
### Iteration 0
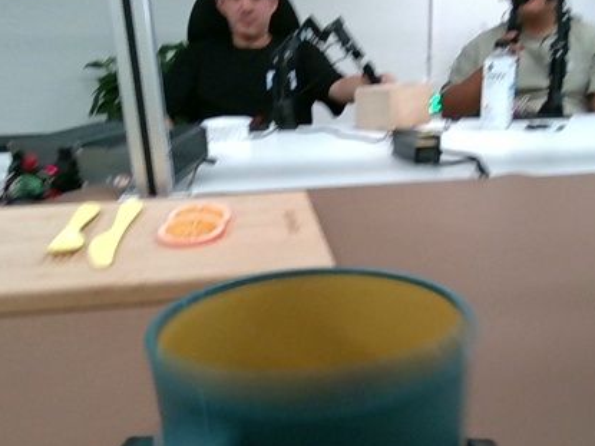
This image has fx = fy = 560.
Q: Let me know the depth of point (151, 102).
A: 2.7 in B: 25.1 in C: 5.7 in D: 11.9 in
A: B

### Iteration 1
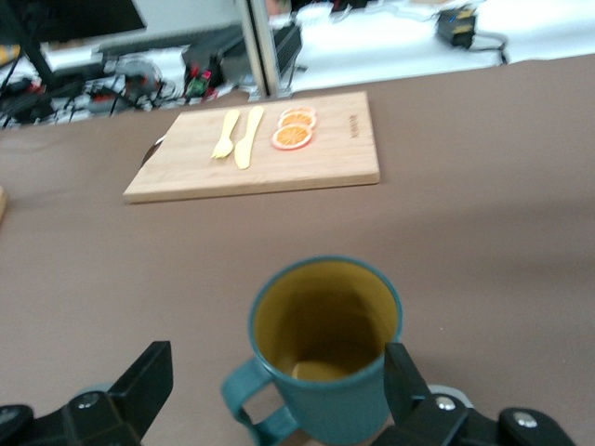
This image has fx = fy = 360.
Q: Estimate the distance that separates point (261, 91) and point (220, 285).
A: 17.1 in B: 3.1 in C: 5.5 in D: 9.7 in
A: A
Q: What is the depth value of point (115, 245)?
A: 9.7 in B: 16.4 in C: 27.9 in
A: B
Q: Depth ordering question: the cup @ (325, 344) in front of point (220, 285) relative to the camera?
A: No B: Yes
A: B
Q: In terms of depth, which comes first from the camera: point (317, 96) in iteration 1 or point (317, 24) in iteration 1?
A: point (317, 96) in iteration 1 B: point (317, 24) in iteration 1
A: A
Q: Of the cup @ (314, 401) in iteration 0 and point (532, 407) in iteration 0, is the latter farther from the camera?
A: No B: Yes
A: B
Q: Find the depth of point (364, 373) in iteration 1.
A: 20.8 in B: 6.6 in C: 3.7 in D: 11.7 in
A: B
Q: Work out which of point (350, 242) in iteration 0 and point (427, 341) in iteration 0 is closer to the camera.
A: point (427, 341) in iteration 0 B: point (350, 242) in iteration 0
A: A
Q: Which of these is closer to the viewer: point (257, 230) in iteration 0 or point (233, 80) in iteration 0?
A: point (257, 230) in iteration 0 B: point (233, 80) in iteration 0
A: A
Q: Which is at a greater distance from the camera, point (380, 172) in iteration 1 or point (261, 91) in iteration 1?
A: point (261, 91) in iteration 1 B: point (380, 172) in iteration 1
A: A
